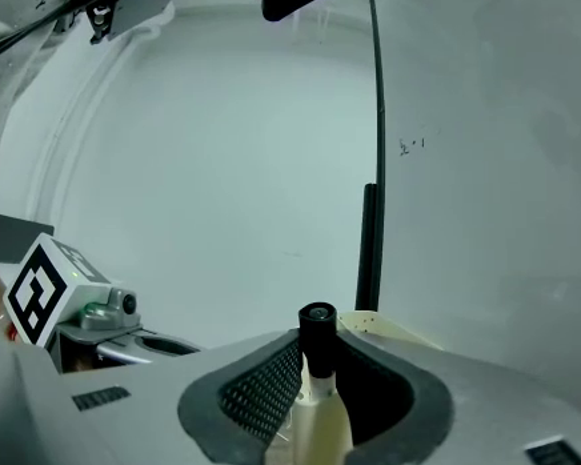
How far back from the lens is the black cap seen at (316, 321)?
9.7 cm.
For point (232, 283) and point (480, 284), which is farther from the camera?
Point (232, 283).
Is the camera closer to point (385, 292) than to point (495, 276)? Return a boolean.
False
How much farther from the viewer is point (292, 323) than point (467, 99)?
119.2 cm.
